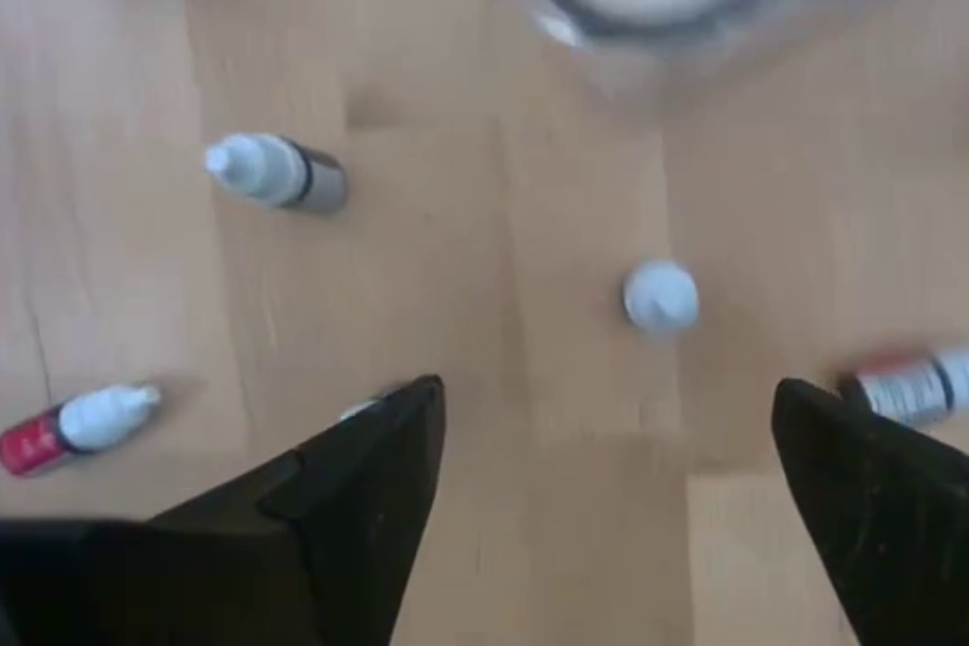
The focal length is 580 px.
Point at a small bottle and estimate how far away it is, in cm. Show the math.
Pixel: (83, 427)
Edges: (69, 400), (88, 452)
Apparent size = sqrt((88 - 69)**2 + (452 - 400)**2) = 55 px
Actual size ~ 1.7 cm
Depth = focal length * actual size / apparent size = 580 * 1.7 / 55 = 17.9 cm
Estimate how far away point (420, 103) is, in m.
0.173
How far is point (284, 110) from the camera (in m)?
0.176
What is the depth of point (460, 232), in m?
0.176
